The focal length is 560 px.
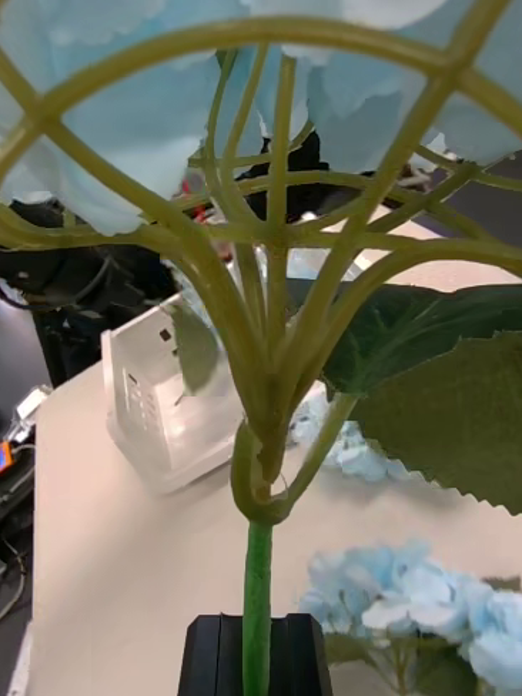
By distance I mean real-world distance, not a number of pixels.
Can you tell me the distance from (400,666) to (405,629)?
36 millimetres

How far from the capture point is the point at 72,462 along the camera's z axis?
849 millimetres

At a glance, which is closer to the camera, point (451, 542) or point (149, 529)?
point (451, 542)

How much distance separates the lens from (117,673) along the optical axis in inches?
21.63

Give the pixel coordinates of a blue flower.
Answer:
[123, 109]

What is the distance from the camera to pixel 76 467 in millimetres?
836

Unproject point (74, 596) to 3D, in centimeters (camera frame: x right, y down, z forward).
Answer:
(-21.9, 29.4, 64.8)

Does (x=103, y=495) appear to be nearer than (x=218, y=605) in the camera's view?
No

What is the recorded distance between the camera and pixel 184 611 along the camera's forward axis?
1.872 feet

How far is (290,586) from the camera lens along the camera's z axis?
0.540m

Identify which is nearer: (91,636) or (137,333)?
(91,636)

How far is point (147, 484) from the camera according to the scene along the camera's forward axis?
669 millimetres

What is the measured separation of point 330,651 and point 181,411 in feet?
1.374

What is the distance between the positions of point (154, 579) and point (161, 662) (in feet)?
0.311

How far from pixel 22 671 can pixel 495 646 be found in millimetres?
1593

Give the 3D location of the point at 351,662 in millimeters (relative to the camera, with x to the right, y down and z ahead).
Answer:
(76, 263, 464)

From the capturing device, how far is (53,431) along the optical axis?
941mm

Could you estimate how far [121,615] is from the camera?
1.967ft
